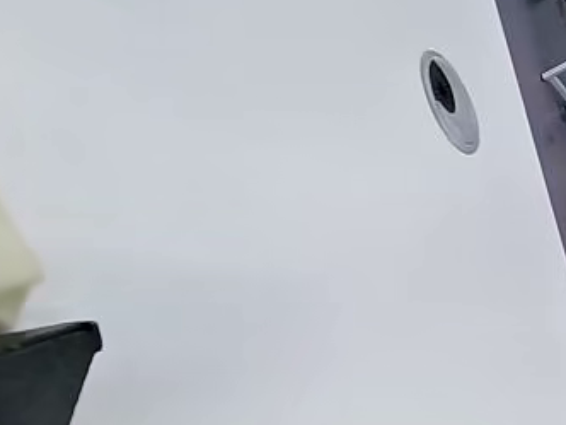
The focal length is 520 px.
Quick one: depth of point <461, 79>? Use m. 0.314
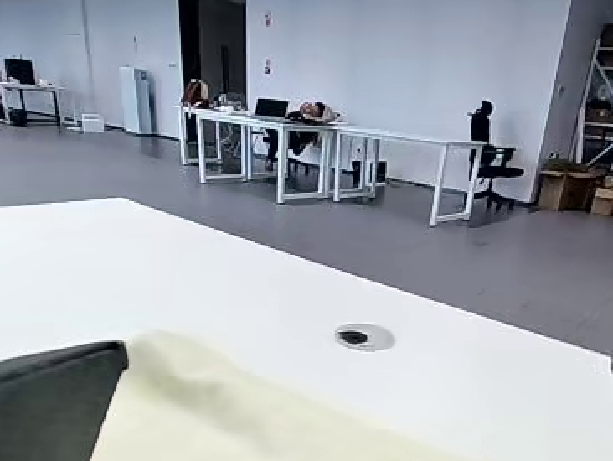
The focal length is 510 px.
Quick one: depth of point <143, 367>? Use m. 0.371
